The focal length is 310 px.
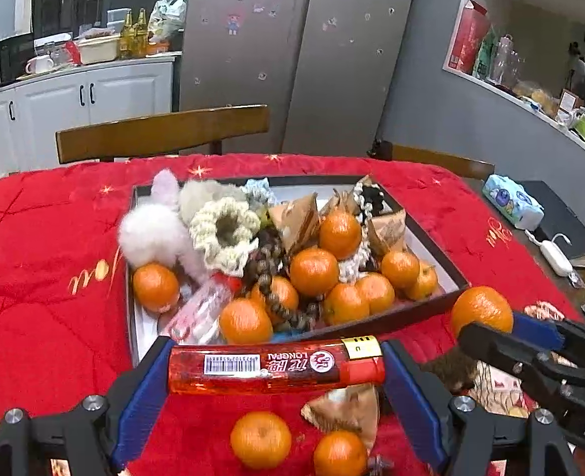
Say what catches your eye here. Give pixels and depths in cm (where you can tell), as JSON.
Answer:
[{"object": "red lighter", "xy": [276, 365], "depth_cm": 10.1}, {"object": "paper packet", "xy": [347, 413], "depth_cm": 17.3}, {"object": "white charger", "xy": [554, 258]}, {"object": "dark box", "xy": [447, 265], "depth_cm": 30.6}, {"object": "tissue pack", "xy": [512, 205], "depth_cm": 53.0}, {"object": "red quilted cloth", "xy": [26, 265], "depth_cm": 22.7}]

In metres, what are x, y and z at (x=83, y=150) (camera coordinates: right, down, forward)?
(-0.419, -0.186, 0.498)

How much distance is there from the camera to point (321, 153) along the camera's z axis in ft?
4.440

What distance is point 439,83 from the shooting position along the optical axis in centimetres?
102.6

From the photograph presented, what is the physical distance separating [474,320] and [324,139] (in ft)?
4.163

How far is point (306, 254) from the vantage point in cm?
24.3

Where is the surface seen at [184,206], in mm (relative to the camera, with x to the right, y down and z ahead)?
(-91, -28, 247)

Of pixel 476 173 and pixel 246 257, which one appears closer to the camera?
pixel 246 257

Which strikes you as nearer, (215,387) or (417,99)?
(215,387)

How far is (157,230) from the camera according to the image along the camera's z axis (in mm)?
222

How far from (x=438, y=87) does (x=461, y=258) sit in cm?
98.0

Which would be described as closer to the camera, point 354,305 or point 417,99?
point 354,305

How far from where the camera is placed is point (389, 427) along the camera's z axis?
192 millimetres

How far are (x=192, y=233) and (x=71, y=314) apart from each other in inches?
5.22

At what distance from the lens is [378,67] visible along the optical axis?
1.148 m

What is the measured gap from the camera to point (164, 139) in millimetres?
626

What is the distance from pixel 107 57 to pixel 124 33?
0.150 metres

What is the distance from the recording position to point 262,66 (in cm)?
102.9
